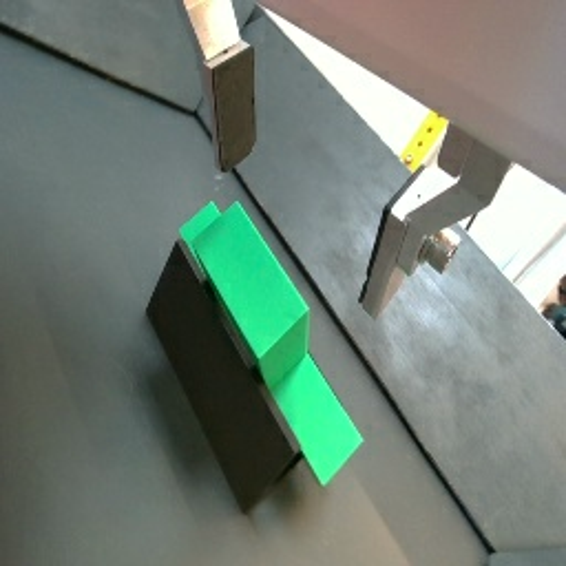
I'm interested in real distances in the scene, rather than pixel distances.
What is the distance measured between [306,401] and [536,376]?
32.1 cm

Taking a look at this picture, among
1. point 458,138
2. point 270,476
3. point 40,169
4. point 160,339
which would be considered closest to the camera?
point 458,138

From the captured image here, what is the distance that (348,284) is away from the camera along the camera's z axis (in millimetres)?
421

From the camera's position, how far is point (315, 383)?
0.206 metres

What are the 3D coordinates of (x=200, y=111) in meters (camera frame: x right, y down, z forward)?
(-0.116, -0.198, 0.523)

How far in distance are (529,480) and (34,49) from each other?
1.949ft

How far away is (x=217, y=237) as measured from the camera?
0.588 ft

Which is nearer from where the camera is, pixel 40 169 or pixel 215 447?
pixel 215 447

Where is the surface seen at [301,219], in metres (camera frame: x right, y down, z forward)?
(0.033, -0.064, 0.455)

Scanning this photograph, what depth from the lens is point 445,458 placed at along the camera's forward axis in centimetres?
35.2

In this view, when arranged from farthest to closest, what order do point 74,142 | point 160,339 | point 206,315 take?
point 74,142 → point 160,339 → point 206,315

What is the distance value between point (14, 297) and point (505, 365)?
447 millimetres

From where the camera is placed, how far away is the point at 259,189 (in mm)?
473

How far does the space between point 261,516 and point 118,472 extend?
0.083 meters

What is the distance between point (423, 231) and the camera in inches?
3.96

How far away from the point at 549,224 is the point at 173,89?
20.77 inches

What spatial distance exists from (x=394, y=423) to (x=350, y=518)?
0.141 m

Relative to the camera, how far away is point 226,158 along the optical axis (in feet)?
0.494

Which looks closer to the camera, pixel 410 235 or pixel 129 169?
pixel 410 235

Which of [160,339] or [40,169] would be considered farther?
[40,169]

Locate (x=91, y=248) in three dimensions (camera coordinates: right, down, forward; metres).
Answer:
(-0.128, -0.019, 0.238)

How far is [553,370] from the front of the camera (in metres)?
0.379

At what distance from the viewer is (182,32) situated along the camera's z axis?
1.585 ft
